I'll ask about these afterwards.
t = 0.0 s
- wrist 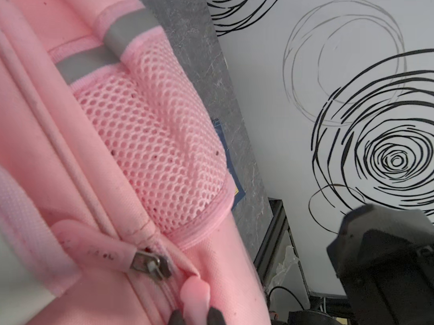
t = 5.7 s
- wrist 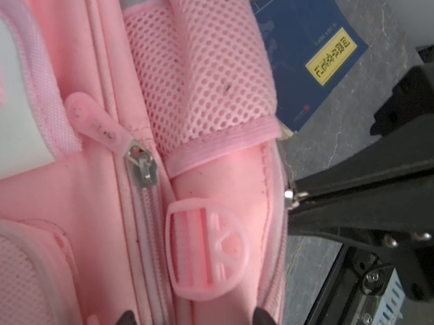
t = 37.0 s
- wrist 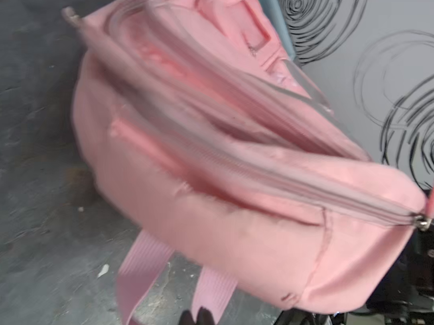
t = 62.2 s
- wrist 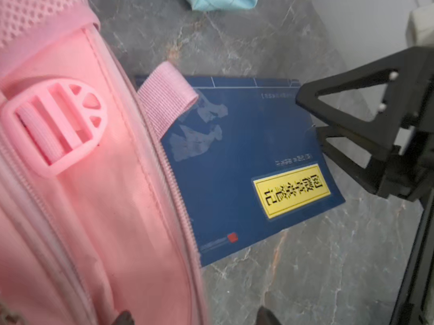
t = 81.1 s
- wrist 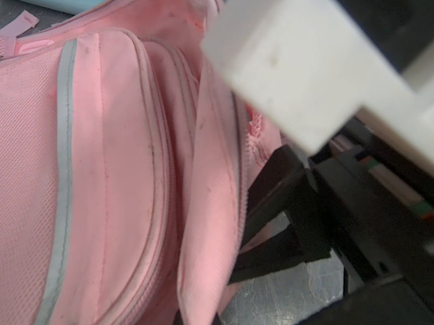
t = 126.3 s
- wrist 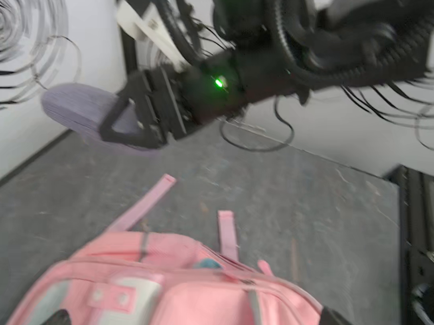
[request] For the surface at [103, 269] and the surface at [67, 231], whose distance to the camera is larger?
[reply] The surface at [67, 231].
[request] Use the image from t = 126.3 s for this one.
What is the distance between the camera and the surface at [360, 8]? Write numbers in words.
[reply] Seven inches.
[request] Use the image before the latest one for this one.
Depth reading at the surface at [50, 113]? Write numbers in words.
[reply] Seven inches.
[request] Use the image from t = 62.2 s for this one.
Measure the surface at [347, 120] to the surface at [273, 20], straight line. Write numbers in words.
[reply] Seven inches.
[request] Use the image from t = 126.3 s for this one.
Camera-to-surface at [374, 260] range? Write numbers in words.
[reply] Eighteen inches.
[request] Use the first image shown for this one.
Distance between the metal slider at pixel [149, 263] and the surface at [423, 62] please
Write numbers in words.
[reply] Twenty-one inches.
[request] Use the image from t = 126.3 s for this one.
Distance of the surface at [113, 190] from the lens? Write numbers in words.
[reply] Twenty inches.
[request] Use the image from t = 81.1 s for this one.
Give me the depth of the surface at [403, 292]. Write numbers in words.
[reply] Three inches.
